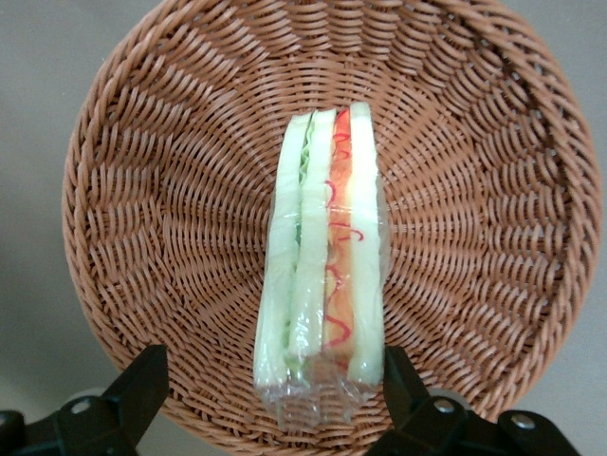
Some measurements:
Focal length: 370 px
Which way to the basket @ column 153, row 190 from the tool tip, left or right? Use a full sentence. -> The basket @ column 153, row 190 is positioned to the gripper's left.
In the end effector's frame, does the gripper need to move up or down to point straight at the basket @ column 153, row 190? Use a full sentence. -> In the end effector's frame, the vertical direction toward the basket @ column 153, row 190 is up.
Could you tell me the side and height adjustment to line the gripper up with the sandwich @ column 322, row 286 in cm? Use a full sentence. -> The gripper is lined up with the sandwich @ column 322, row 286 once it moves 1.9 cm to the right and 3.2 cm up.
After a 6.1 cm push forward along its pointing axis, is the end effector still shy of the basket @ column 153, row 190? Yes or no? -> yes
